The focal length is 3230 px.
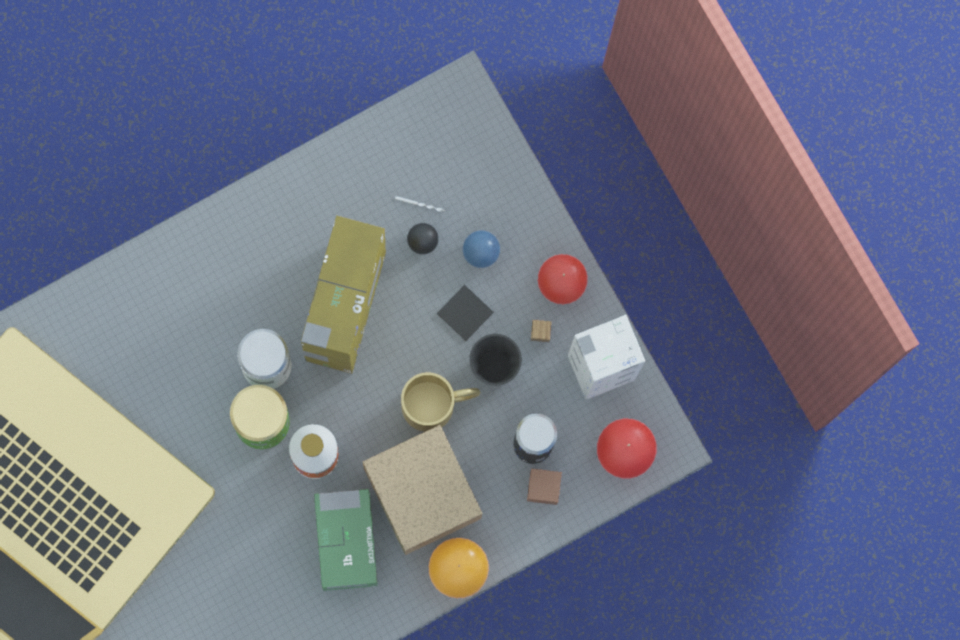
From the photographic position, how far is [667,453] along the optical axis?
432.8 centimetres

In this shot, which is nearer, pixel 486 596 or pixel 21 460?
pixel 21 460

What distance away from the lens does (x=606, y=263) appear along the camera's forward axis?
506.5cm

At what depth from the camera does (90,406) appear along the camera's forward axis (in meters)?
4.308

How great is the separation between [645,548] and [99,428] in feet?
3.460

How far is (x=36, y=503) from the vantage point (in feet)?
14.065

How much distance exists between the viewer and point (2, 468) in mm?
4294

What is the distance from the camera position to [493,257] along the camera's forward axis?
4321mm

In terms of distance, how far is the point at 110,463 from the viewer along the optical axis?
4.298 metres

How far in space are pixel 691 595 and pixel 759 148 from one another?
37.41 inches

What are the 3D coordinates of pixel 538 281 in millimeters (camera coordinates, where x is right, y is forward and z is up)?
(78, 4321, 51)

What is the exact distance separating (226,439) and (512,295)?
1.410ft

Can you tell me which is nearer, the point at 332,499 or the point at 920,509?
the point at 332,499

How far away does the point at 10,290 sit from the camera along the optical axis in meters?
5.039

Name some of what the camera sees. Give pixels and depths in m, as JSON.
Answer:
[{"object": "laptop", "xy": [78, 501], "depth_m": 4.289}, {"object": "box", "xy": [345, 540], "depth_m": 4.238}]

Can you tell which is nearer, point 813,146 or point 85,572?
point 85,572

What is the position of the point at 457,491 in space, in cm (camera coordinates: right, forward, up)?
(-2.9, 422.9, -22.4)

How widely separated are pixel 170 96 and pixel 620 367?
1228 millimetres
